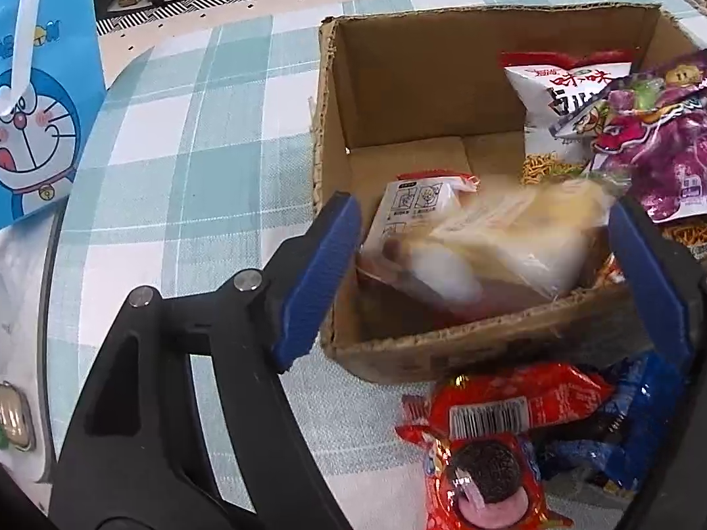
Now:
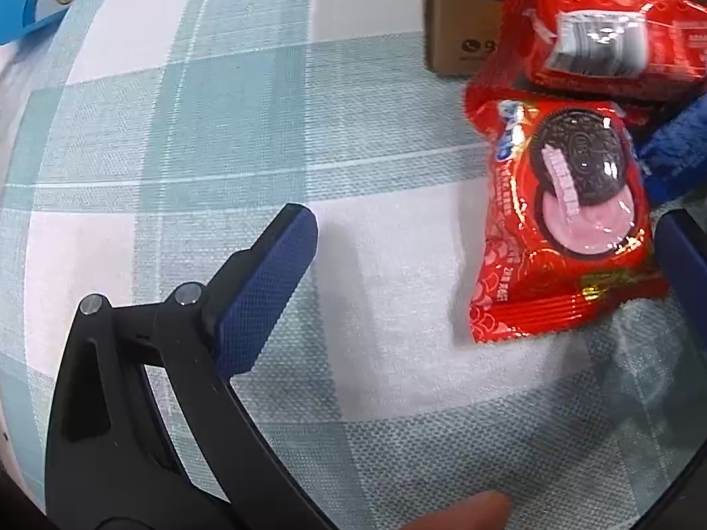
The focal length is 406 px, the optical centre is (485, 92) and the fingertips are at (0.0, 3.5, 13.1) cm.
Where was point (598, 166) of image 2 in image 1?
[499, 479]
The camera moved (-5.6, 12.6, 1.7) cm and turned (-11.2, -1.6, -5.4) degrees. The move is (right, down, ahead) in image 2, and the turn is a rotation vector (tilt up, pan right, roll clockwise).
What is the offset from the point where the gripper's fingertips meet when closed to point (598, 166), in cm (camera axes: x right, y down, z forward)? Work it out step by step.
In image 1: (499, 479)
Lens distortion: too large to triangulate
Estimated depth ≈ 11.4 cm
Right of the camera = (x − centre x) × depth / focal length = (598 − 485) × 11.4 / 406 = 3.2 cm
Down from the camera = (y − centre y) × depth / focal length = (166 − 92) × 11.4 / 406 = 2.1 cm
Offset = (right, down, depth) − fingertips = (3.2, 2.1, 11.4) − (0.0, 3.5, 13.1) = (3.2, -1.4, -1.7) cm
Between the fingers? maybe
